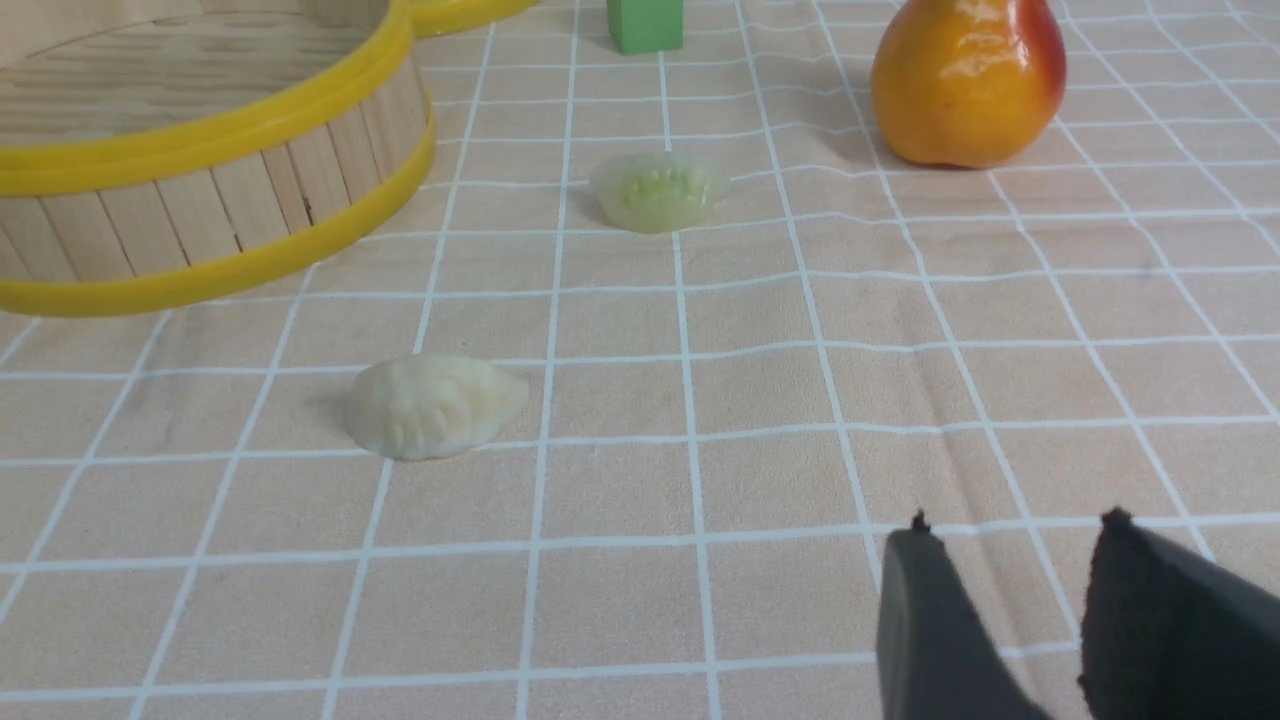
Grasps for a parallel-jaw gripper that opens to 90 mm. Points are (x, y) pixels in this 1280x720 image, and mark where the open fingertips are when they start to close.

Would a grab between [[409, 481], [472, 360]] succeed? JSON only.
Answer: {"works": true}

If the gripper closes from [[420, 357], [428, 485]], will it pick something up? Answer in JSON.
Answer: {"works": true}

